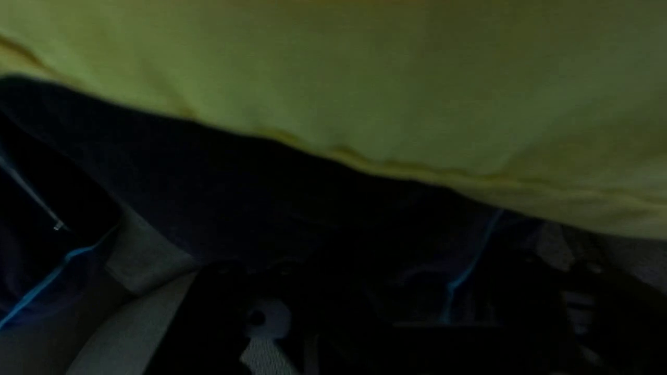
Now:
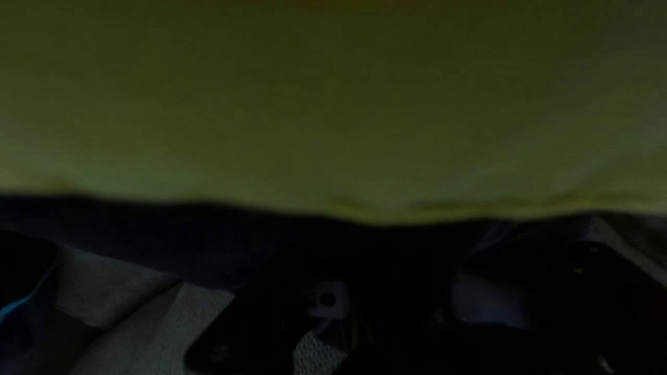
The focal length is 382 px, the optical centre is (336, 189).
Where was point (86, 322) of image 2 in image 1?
[125, 285]
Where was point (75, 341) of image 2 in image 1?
[111, 300]
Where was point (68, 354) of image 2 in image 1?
[103, 309]
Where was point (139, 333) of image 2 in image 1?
[171, 300]
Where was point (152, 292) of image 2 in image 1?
[187, 270]
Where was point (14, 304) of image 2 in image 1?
[81, 249]
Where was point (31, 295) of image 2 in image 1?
[94, 246]
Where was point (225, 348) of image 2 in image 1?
on the gripper
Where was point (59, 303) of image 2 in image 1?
[108, 262]
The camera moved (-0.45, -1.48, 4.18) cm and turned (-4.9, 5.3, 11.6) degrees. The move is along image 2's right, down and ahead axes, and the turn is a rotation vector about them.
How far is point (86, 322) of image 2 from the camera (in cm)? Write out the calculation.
Same point in image 1: (125, 285)
Lens distortion: small
With the camera's turn undone = (125, 285) rotated by (4.9, -5.3, -11.6) degrees = (104, 300)
Shift in y = 300 − 322 = -22 px
Pixels from centre = 300 − 189 = 111 px
Depth = (focal length × move down − pixels from centre × move ahead) / shift = (382 × (-1.48) − 111 × 4.18) / (-22) = (-565.36 − 463.98) / (-22) = -1029.34 / (-22) = 46.8 cm
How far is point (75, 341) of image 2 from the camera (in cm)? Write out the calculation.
Same point in image 1: (111, 300)
Lens distortion: small
With the camera's turn undone = (111, 300) rotated by (4.9, -5.3, -11.6) degrees = (93, 318)
Shift in y = 318 − 341 = -23 px
Pixels from centre = 318 − 189 = 129 px
Depth = (focal length × move down − pixels from centre × move ahead) / shift = (382 × (-1.48) − 129 × 4.18) / (-23) = (-565.36 − 539.22) / (-23) = -1104.58 / (-23) = 48.0 cm
